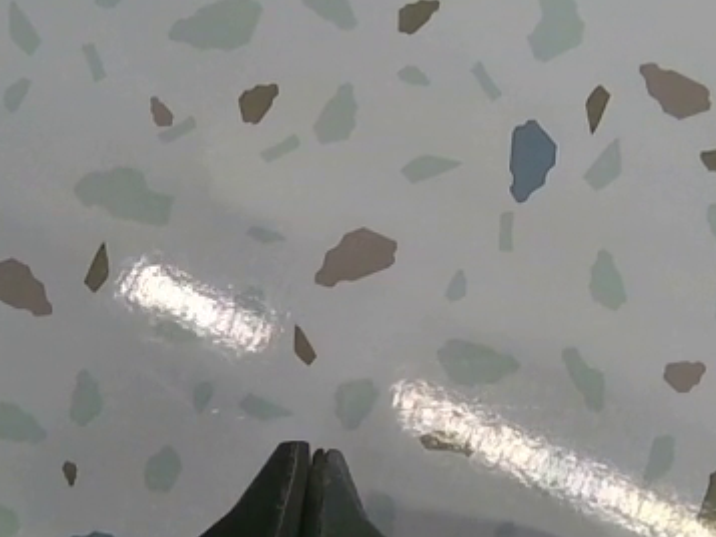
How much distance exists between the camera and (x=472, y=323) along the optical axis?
20.5 centimetres

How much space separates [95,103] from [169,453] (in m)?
0.10

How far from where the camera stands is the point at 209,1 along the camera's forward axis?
21.5 cm

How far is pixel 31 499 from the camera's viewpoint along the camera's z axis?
0.647 feet

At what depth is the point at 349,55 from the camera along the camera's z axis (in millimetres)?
214

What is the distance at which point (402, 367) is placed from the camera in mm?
203

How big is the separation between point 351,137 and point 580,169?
6.1 centimetres

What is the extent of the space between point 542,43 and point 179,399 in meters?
0.14

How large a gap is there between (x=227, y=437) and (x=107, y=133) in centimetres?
8.7

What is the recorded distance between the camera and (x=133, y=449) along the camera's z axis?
19.9 centimetres

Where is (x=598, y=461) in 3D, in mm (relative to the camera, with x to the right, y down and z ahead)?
(63, 51, 201)

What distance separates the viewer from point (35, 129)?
210 millimetres

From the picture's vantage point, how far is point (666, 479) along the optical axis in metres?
0.20

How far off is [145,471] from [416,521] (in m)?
0.07

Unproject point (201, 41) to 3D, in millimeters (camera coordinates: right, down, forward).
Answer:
(-42, -60, 214)

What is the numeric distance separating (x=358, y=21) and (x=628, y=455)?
0.14 m

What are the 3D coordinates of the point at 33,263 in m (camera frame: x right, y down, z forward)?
(-0.085, -0.001, 0.205)

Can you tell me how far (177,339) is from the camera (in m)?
0.20
